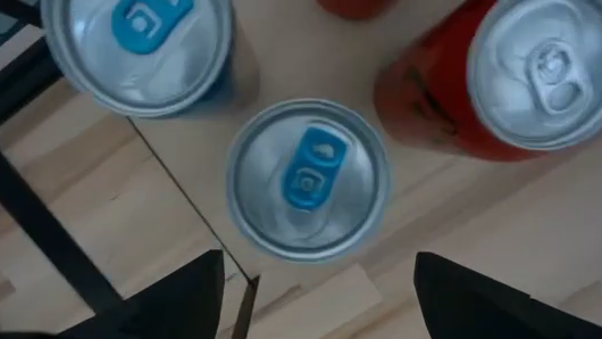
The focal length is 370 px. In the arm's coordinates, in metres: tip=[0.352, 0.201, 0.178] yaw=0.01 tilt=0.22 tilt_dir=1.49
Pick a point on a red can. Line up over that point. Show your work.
Red can: at (520, 79)
Going straight down, the gripper lands at: (304, 202)
Offset right in the image ≈ 0.062 m
Offset up in the image ≈ 0.058 m
Image right, in the arm's axes = (cos(yaw), sin(yaw)) = (cos(0.01), sin(0.01)) = (1.000, 0.010)
Image up, in the arm's axes = (-sin(yaw), cos(yaw)) = (-0.010, 1.000)
Move = offset right × image right + offset up × image up = 0.062 × (1.000, 0.010) + 0.058 × (-0.010, 1.000) = (0.061, 0.059) m
Goal = tip + move = (0.352, 0.201) + (0.061, 0.059) = (0.413, 0.260) m
Length of the move = √(0.061² + 0.059²) = 0.085 m
Lined up already (within 0.02 m)? 0.085 ≥ 0.02, so no
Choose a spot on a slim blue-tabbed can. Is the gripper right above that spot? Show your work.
Slim blue-tabbed can: at (308, 180)
Going straight down, the gripper lands at: (304, 202)
Offset right in the image ≈ -0.007 m
Offset up in the image ≈ 0.027 m
Image right, in the arm's axes = (cos(yaw), sin(yaw)) = (cos(0.01), sin(0.01)) = (1.000, 0.010)
Image up, in the arm's axes = (-sin(yaw), cos(yaw)) = (-0.010, 1.000)
Move = offset right × image right + offset up × image up = -0.007 × (1.000, 0.010) + 0.027 × (-0.010, 1.000) = (-0.007, 0.027) m
Goal = tip + move = (0.352, 0.201) + (-0.007, 0.027) = (0.345, 0.228) m
Length of the move = √((-0.007)² + 0.027²) = 0.028 m
Lined up (within 0.02 m)? 0.028 ≥ 0.02, so no
